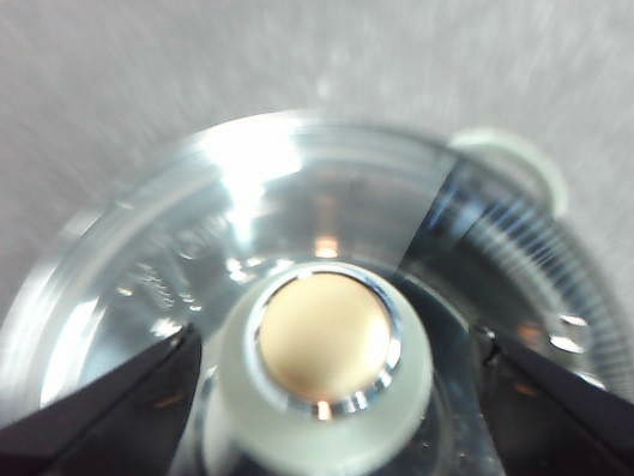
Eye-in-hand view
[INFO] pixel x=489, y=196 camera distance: 25.7 cm
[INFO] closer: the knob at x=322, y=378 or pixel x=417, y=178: the knob at x=322, y=378
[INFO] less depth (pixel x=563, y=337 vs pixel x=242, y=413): pixel x=242, y=413
